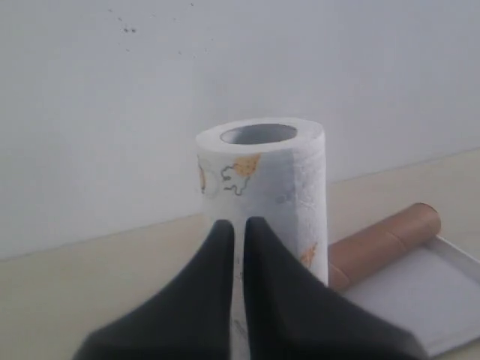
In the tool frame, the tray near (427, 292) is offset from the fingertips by 213 millimeters right, 214 millimeters down and 244 millimeters forward.
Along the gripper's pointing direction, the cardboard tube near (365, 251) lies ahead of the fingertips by 280 millimeters.
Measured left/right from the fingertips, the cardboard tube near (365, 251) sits 151 millimeters right.
